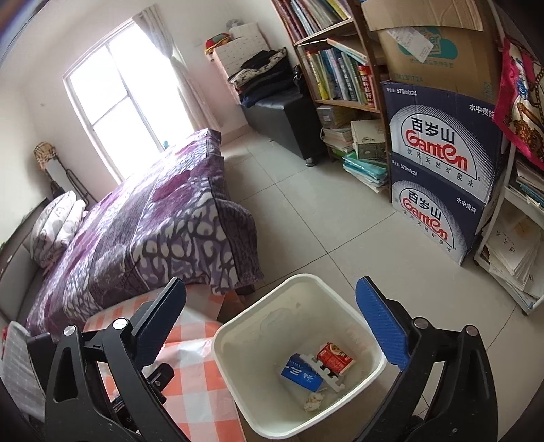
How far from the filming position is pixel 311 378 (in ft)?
1.25

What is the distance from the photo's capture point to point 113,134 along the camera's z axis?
1.85 meters

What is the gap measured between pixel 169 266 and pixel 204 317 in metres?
0.17

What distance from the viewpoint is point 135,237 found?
0.53 metres

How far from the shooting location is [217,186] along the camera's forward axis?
2.112ft

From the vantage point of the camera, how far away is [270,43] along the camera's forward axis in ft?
4.48

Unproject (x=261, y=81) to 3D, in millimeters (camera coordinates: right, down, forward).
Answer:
(-79, -1078, 1348)

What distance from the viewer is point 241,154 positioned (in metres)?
1.77

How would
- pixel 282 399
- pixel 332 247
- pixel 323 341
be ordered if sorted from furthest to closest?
pixel 332 247
pixel 323 341
pixel 282 399

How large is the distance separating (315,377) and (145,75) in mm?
2839

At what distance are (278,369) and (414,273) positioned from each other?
466 mm

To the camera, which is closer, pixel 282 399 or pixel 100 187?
pixel 282 399

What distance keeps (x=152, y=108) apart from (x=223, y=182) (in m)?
2.06

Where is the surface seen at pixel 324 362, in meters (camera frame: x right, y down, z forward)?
(0.122, 0.331, 0.401)

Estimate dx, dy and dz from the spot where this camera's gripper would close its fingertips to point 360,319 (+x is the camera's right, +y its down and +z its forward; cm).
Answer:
(12.4, 10.2, 12.7)

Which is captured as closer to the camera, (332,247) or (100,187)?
(332,247)

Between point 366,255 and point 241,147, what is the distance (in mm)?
1656

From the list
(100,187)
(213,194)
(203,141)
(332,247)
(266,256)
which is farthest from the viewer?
(100,187)

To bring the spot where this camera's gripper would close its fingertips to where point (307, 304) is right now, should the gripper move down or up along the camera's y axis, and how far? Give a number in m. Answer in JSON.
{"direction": "down", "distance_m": 0.129}

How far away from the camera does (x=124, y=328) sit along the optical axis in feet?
0.20

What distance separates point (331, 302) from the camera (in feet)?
1.04

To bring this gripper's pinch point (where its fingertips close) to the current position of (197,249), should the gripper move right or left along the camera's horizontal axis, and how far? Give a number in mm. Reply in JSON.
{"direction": "left", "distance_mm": 176}

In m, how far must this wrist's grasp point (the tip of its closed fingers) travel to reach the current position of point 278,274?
0.59

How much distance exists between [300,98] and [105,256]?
1065mm

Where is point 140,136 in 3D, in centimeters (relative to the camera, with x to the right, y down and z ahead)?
(-159.1, -102.9, 201.9)

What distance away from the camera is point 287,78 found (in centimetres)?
137.4
